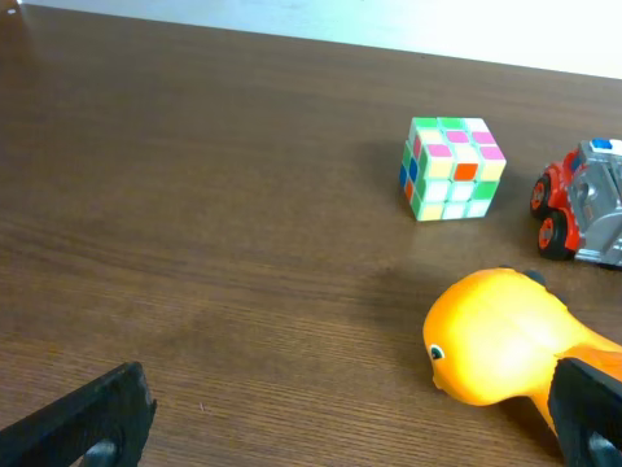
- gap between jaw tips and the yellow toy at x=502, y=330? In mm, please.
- 119 mm
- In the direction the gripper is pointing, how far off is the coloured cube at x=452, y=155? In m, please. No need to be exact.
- 0.21 m
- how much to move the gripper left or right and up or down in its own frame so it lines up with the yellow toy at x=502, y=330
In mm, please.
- Right: 68 mm, down: 52 mm
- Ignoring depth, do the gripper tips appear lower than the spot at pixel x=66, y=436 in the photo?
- No
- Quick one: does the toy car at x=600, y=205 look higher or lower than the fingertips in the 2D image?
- Higher
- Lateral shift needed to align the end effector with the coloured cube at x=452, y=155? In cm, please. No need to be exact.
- Right: 7 cm
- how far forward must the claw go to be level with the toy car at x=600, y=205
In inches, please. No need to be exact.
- 7 in
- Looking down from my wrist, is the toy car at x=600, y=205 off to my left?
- No
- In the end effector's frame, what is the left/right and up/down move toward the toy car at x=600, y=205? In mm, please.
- Right: 154 mm, down: 27 mm
